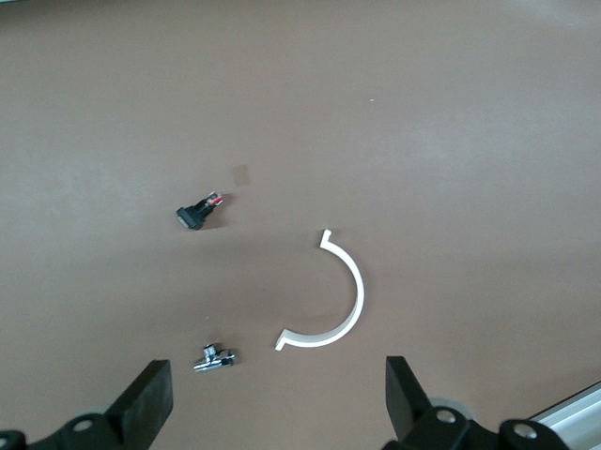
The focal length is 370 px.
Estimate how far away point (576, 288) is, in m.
0.523
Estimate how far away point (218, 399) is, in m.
0.575
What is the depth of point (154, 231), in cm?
55.3
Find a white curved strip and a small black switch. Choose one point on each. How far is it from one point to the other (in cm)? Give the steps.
White curved strip: at (360, 300), depth ≈ 53.1 cm
Small black switch: at (199, 214), depth ≈ 51.5 cm
Offset across the image ≈ 26.2 cm
Depth offset = 53.1 - 51.5 = 1.6 cm
Distance = sqrt(offset across the image^2 + depth offset^2) = sqrt(26.2^2 + 1.6^2) = 26.2 cm
